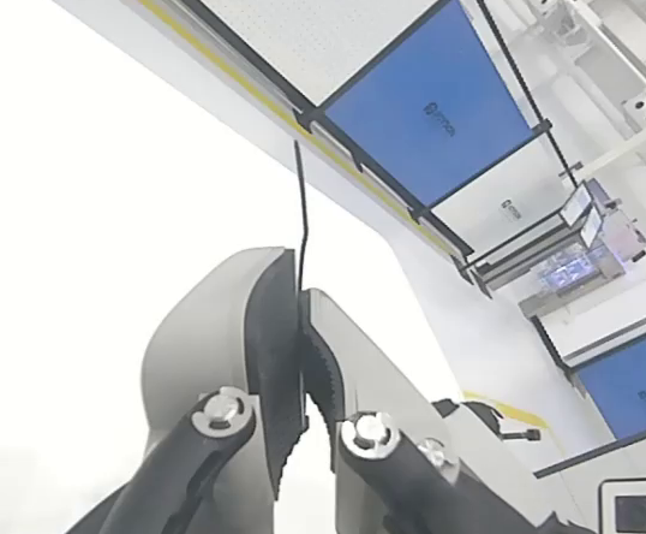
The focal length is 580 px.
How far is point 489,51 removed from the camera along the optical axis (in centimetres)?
279.5

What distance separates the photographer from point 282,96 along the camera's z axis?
2.624m

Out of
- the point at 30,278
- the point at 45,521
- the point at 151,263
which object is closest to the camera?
the point at 45,521

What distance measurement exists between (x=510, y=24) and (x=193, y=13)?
4168 mm

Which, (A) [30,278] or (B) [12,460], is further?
(A) [30,278]

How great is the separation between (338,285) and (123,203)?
0.882 feet

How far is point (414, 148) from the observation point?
3.212m

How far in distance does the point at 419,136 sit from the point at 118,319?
302.5cm

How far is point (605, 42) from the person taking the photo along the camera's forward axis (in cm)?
514.0

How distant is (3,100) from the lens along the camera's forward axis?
0.988ft

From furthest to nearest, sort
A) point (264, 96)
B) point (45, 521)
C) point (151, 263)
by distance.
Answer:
point (264, 96) → point (151, 263) → point (45, 521)

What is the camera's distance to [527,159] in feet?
11.933

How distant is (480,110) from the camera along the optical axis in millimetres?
3095

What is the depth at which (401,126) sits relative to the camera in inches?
119.60

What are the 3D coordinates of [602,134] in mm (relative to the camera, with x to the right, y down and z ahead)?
(2472, -1177, 5011)

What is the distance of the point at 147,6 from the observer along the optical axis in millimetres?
1950

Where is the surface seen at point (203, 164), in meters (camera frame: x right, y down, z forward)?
(-0.103, -0.087, 0.462)

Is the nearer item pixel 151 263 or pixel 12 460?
pixel 12 460

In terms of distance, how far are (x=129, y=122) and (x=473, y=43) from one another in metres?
2.657

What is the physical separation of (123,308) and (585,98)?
5.626 metres

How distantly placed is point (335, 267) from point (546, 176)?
143.87 inches

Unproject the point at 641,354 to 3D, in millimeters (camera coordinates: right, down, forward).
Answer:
(2451, 674, 4306)
